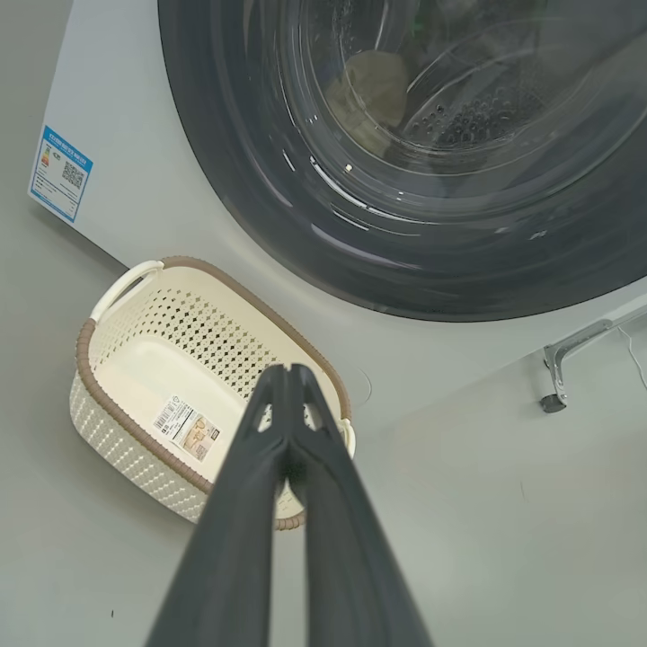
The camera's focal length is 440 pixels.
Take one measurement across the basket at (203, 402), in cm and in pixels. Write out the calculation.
Real span ≈ 25.1 cm
Edges: (135, 484), (277, 314)
Span in the image = sqrt((277 - 135)^2 + (484 - 314)^2) = 222 px
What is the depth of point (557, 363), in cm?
123.9
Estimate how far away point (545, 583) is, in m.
0.80
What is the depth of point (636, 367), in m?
1.99
